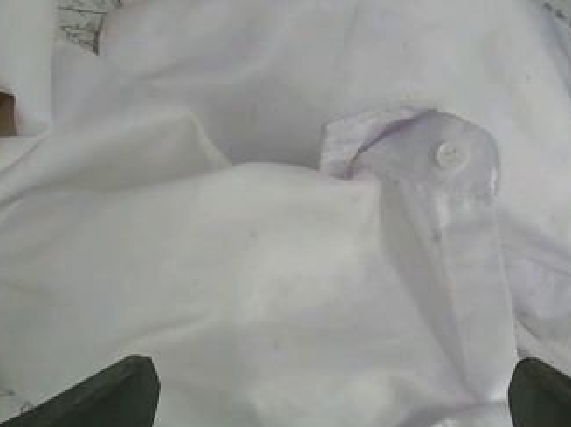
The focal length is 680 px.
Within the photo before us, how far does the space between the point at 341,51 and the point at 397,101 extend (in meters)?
0.038

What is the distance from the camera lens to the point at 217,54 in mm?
348

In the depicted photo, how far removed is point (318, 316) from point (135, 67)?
16.0 cm

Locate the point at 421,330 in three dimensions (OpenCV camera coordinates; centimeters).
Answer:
(5.2, 4.5, 25.3)

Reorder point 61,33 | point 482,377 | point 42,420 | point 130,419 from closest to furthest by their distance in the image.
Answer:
point 42,420 < point 130,419 < point 482,377 < point 61,33

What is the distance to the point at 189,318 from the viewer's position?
0.247 meters

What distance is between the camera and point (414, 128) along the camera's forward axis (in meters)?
0.252

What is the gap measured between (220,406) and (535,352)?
160 millimetres

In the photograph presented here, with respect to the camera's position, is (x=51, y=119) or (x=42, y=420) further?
(x=51, y=119)

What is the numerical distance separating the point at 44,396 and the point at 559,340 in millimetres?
238

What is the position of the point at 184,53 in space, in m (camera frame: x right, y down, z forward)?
(-0.049, -0.078, 0.347)

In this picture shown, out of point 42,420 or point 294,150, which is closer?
point 42,420

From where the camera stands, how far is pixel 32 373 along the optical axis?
243mm

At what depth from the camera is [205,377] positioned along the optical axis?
253mm

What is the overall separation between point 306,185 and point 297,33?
0.381 ft

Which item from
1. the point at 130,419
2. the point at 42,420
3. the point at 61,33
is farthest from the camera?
the point at 61,33

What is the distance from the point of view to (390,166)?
9.98 inches

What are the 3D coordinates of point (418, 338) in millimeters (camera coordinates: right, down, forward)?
(50, 48, 251)

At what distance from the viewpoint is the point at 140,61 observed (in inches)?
13.42

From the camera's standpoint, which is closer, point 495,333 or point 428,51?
point 495,333

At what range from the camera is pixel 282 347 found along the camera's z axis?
0.824 ft

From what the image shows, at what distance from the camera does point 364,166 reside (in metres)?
0.259

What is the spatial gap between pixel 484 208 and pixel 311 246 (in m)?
0.065
